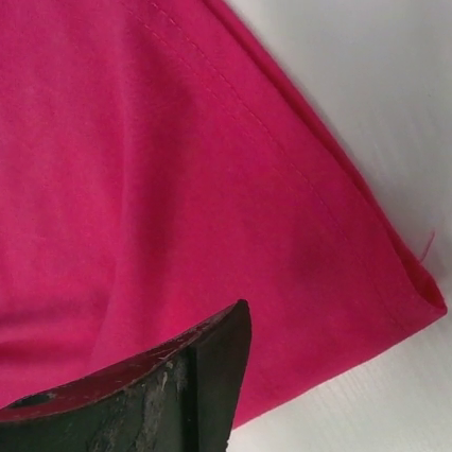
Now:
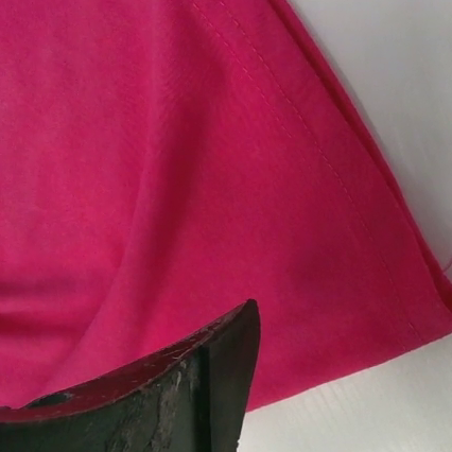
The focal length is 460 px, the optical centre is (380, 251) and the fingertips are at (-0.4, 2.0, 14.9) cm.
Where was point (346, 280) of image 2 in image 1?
[328, 281]
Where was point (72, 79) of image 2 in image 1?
[55, 113]
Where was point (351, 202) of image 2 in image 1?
[324, 206]
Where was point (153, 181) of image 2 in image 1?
[135, 204]
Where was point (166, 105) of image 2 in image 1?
[139, 131]
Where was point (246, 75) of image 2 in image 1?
[210, 95]
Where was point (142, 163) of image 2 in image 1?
[124, 187]
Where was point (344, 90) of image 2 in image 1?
[304, 99]
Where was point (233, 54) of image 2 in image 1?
[196, 76]
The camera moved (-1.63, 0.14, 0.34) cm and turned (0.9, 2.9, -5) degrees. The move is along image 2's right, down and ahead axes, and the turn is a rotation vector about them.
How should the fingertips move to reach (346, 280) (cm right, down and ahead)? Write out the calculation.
Same point in image 1: (328, 281)
Lens distortion: small
With the camera's turn undone = (328, 281) rotated by (-0.9, -2.9, 5) degrees = (301, 283)
Shift in x = 301 − 346 = -45 px
Pixels from centre = 301 − 380 = -79 px
Depth = (focal length × move right − pixels from centre × move ahead) ÷ shift = (460 × (-1.63) − (-79) × 0.34) ÷ (-45) = (-749.8 − (-26.86)) ÷ (-45) = -722.94 ÷ (-45) = 16.1 cm
Right of the camera = (x − centre x) × depth ÷ focal length = (346 − 380) × 16.1 ÷ 460 = -1.2 cm
Down from the camera = (y − centre y) × depth ÷ focal length = (280 − 251) × 16.1 ÷ 460 = 1.0 cm
From the fingertips = (right, down, depth) − fingertips = (-1.2, 1.0, 16.1) − (-0.4, 2.0, 14.9) = (-0.8, -1.0, 1.2) cm
Between the fingers? no
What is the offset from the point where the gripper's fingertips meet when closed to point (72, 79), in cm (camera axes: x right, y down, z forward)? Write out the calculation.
Same point in image 1: (55, 113)
Lens distortion: small
With the camera's turn undone = (55, 113) rotated by (-0.9, -2.9, 5) degrees = (34, 86)
Shift in x = 34 − 72 = -38 px
Pixels from centre = 34 − 380 = -346 px
Depth = (focal length × move right − pixels from centre × move ahead) ÷ shift = (460 × (-1.63) − (-346) × 0.34) ÷ (-38) = (-749.8 − (-117.64)) ÷ (-38) = -632.16 ÷ (-38) = 16.6 cm
Right of the camera ≈ -11.3 cm
Down from the camera ≈ -6.3 cm
From the fingertips = (right, down, depth) − fingertips = (-11.3, -6.3, 16.6) − (-0.4, 2.0, 14.9) = (-10.9, -8.3, 1.7) cm
Between the fingers? no
